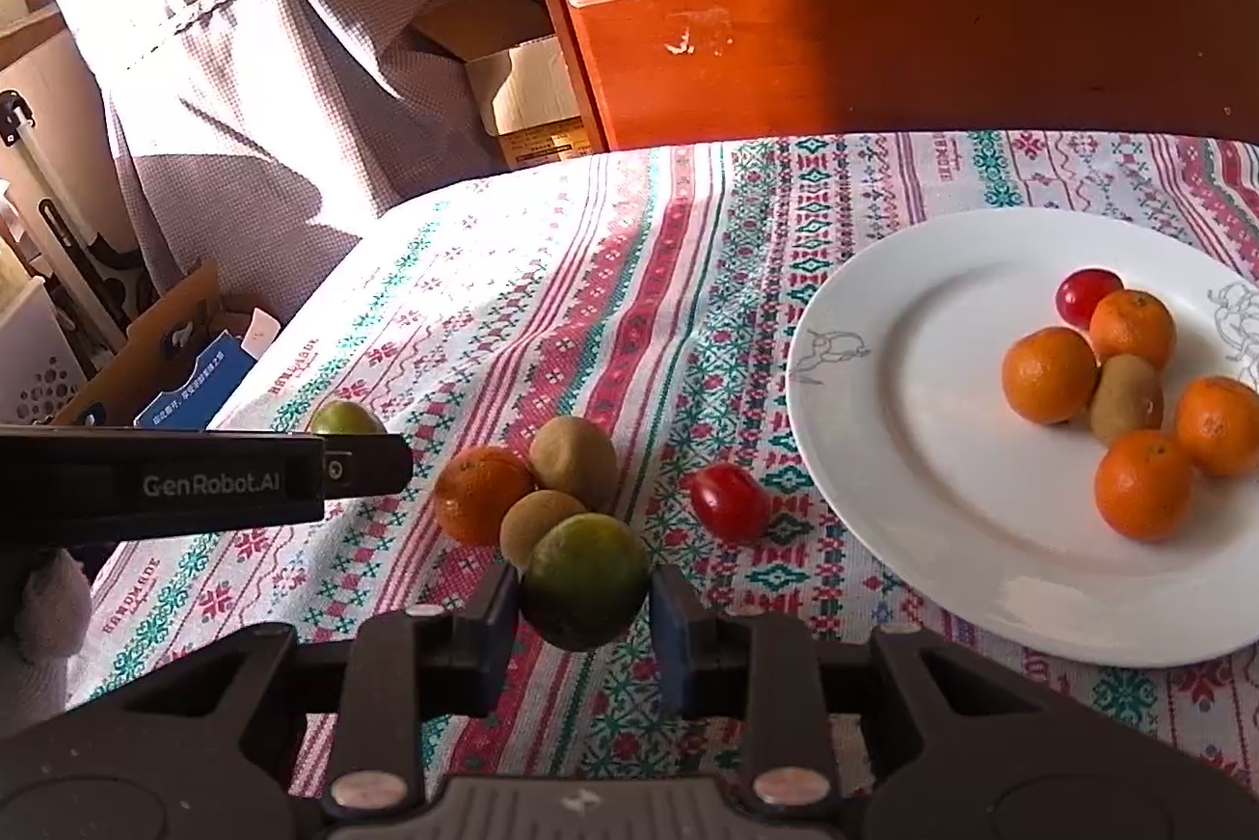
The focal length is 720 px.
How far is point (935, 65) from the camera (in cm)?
30.8
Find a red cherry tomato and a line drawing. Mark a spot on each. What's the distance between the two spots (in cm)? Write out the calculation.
Red cherry tomato: at (727, 501), depth ≈ 19.7 cm
Line drawing: at (829, 350), depth ≈ 22.8 cm
Gap in the image plane ≈ 6.1 cm
Depth gap = 22.8 - 19.7 = 3.1 cm
Straight-line distance = √(gap in the image plane² + depth gap²) = √(6.1² + 3.1²) = 6.8 cm
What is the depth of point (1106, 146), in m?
0.280
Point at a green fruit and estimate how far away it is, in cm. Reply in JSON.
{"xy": [583, 581], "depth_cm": 13.5}
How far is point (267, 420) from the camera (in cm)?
31.2
